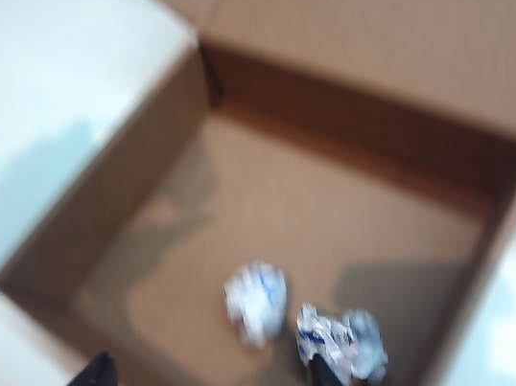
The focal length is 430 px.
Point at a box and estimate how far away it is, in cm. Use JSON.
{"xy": [343, 135], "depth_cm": 27.4}
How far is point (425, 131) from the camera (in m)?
0.23
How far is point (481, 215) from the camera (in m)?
0.24
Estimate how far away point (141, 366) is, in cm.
24.3
